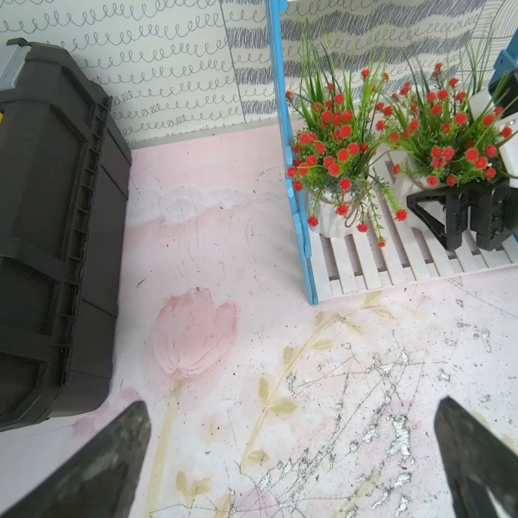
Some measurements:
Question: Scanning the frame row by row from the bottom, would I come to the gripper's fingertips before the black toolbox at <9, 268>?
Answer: yes

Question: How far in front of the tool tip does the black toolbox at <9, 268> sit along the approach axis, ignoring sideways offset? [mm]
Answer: 142 mm

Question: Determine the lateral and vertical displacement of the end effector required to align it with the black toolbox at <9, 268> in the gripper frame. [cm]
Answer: 23.1 cm to the left / 2.9 cm down

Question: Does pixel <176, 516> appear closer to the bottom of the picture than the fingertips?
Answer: yes

